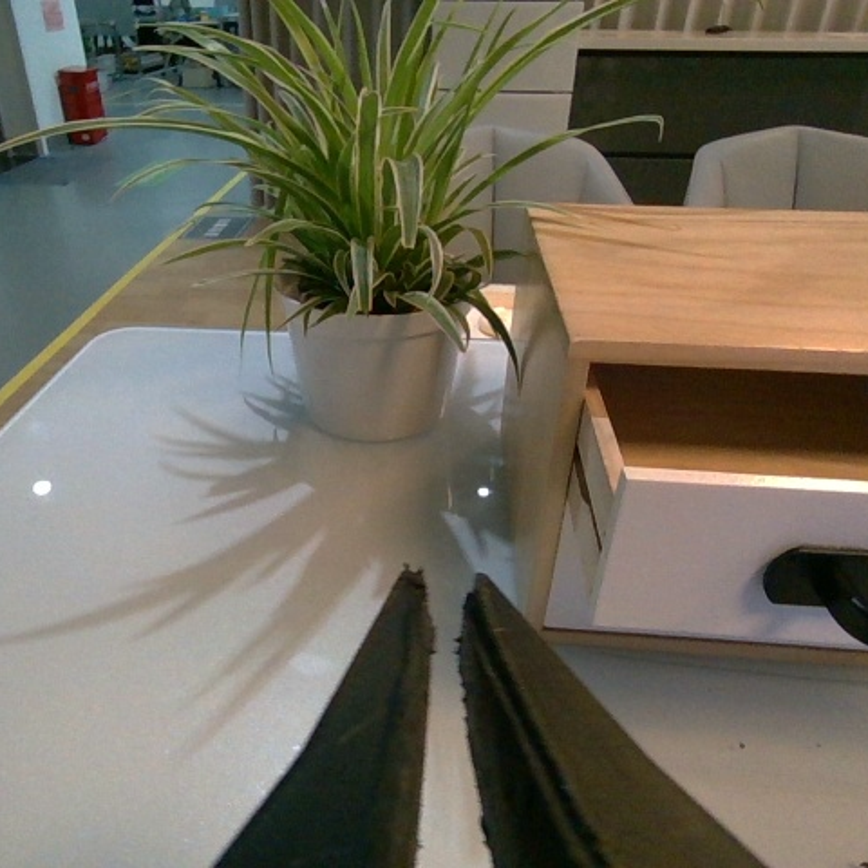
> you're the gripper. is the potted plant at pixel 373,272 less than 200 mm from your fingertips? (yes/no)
No.
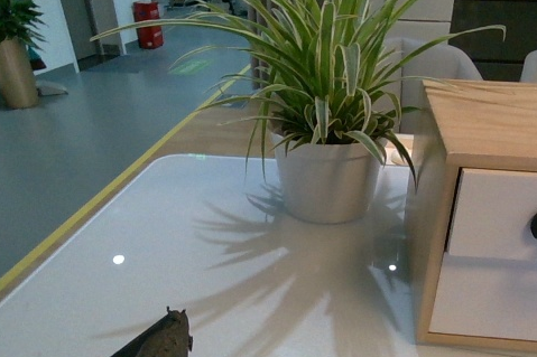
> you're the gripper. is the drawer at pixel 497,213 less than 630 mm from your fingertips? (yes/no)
Yes.
